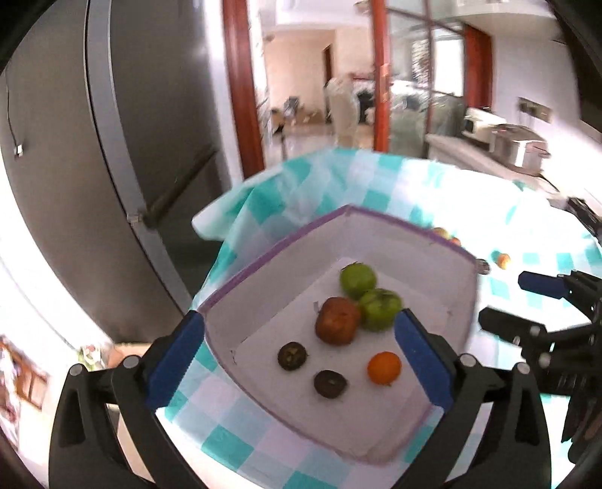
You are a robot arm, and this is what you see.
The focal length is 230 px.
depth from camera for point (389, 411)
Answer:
22.3 cm
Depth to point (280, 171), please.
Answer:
32.4 cm
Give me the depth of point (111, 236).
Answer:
44.1 cm
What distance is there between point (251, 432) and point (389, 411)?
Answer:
17.4 cm
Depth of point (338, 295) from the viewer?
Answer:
38.3 cm
